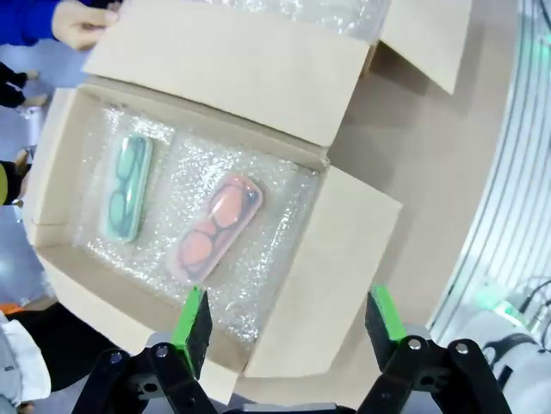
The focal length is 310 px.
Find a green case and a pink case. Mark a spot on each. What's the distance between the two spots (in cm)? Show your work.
Green case: pixel (126, 187), depth ≈ 43.4 cm
Pink case: pixel (215, 229), depth ≈ 42.5 cm
Gap in the image plane ≈ 15.5 cm
Depth gap = 43.4 − 42.5 = 0.9 cm
Total distance = √(gap in the image plane² + depth gap²) = √(15.5² + 0.9²) = 15.5 cm
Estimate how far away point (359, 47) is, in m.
0.296
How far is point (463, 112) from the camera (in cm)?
36.8
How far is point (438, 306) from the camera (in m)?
0.515
